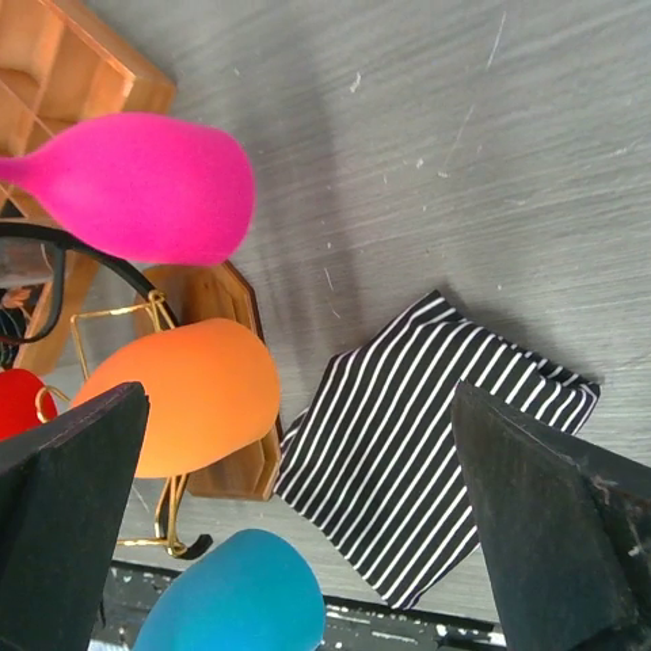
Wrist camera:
Please report the distance between the fingertips and the black-and-white striped cloth near [370, 464]. A rough figure will do. Reply in plain English.
=> The gap from the gripper tips to the black-and-white striped cloth near [370, 464] is around 10 inches.
Right or left: which way to slide the gripper toward the wooden tray near [201, 292]? Reply in plain English.
=> The lateral correction needed for the wooden tray near [201, 292] is to the left.
What's the depth to the wooden tray near [201, 292]? A rough figure will do. Reply in plain English.
=> Measured from the camera, the wooden tray near [201, 292] is 18 inches away.
